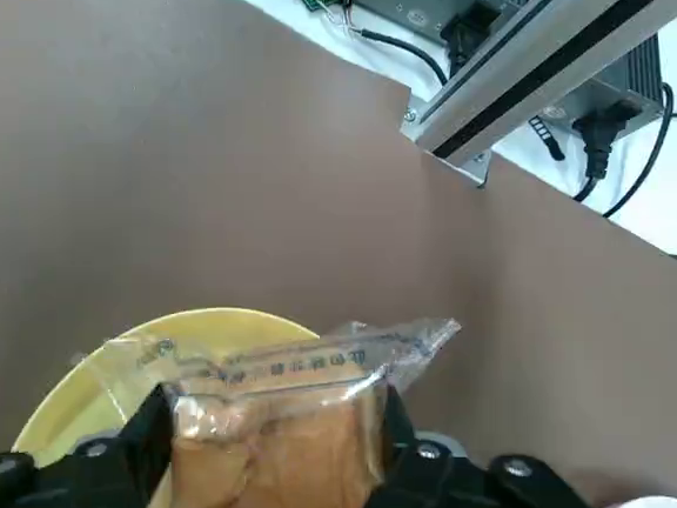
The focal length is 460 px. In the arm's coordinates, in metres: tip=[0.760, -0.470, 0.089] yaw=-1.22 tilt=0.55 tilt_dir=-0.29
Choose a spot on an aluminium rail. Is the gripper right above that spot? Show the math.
Aluminium rail: at (536, 69)
Where the gripper would land: (278, 400)
Gap right in the image ≈ 0.132 m
Gap up in the image ≈ 0.163 m
Image right, in the arm's axes = (cos(yaw), sin(yaw)) = (cos(-1.22), sin(-1.22)) = (0.344, -0.939)
Image up, in the arm's axes = (-sin(yaw), cos(yaw)) = (0.939, 0.344)
Move = gap right · image right + gap up · image up = 0.132 · (0.344, -0.939) + 0.163 · (0.939, 0.344) = (0.198, -0.068) m
Goal = tip + move = (0.760, -0.470) + (0.198, -0.068) = (0.958, -0.538) m
Length of the move = √(0.198² + (-0.068)²) = 0.209 m
Lined up (within 0.02 m)? 0.209 ≥ 0.02, so no
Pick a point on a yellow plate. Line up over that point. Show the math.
Yellow plate: at (79, 399)
Where the gripper would land: (278, 400)
Gap right in the image ≈ -0.072 m
Gap up in the image ≈ 0.000 m
Image right, in the arm's axes = (cos(yaw), sin(yaw)) = (cos(-1.22), sin(-1.22)) = (0.344, -0.939)
Image up, in the arm's axes = (-sin(yaw), cos(yaw)) = (0.939, 0.344)
Move = gap right · image right + gap up · image up = -0.072 · (0.344, -0.939) + 0.000 · (0.939, 0.344) = (-0.025, 0.068) m
Goal = tip + move = (0.760, -0.470) + (-0.025, 0.068) = (0.735, -0.402) m
Length of the move = √((-0.025)² + 0.068²) = 0.072 m
Already lined up (within 0.02 m)? 0.072 ≥ 0.02, so no
